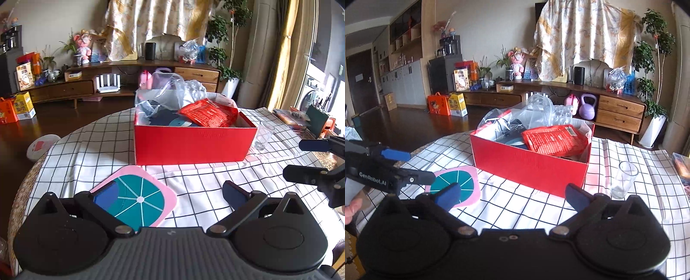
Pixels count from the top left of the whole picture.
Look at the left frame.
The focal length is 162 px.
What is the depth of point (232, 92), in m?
1.817
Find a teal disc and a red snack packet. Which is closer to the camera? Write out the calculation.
Teal disc: pixel (138, 200), depth ≈ 28.7 cm
Red snack packet: pixel (210, 114), depth ≈ 39.3 cm
Comparison: 28.7 < 39.3
Closer to the camera: teal disc
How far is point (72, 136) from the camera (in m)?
0.414
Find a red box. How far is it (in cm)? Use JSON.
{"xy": [194, 144], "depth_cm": 33.7}
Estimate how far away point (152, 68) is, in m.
1.590
